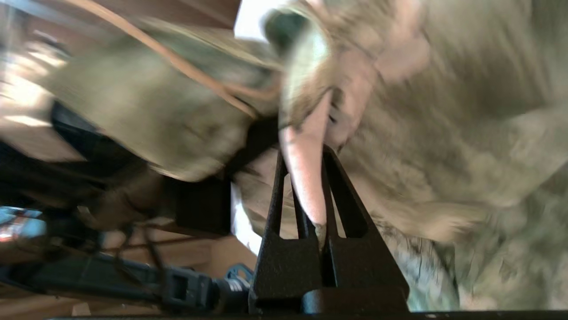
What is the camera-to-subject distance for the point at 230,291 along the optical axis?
64.4 centimetres

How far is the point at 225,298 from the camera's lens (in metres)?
0.627
